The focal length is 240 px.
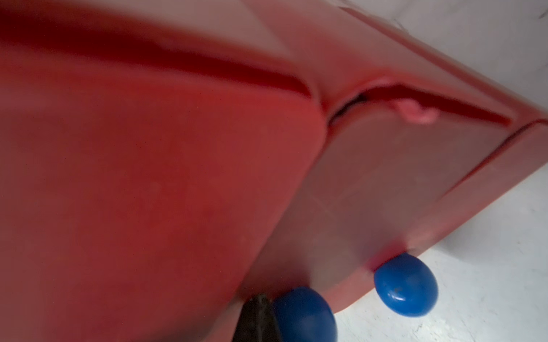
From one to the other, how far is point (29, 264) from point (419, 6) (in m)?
0.224

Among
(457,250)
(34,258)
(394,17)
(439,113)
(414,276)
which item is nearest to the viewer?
(34,258)

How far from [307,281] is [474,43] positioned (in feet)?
0.511

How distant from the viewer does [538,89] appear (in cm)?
12.7

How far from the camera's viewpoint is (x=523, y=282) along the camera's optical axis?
0.133 m

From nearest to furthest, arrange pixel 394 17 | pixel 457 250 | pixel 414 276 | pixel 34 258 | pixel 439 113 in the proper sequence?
pixel 34 258 < pixel 439 113 < pixel 414 276 < pixel 457 250 < pixel 394 17

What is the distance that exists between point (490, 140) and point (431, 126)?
3.5 centimetres

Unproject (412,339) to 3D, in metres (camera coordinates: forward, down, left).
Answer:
(0.180, 0.112, -0.098)

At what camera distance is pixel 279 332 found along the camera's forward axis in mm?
75

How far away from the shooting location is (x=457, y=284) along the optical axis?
15.7 centimetres

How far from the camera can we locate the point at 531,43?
0.424 feet

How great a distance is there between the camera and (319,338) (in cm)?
9.1

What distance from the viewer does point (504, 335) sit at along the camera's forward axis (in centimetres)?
14.0

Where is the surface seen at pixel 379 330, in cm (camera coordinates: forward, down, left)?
(20.2, 12.0, -8.4)

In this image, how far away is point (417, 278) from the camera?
0.131m

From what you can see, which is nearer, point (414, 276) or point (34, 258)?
point (34, 258)

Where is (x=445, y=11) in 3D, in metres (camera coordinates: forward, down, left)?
(0.159, -0.091, -0.105)

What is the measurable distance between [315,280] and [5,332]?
94mm

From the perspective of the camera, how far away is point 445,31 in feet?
0.521

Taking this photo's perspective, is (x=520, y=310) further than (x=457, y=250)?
No

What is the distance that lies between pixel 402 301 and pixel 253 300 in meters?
0.087

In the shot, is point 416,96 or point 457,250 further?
point 457,250
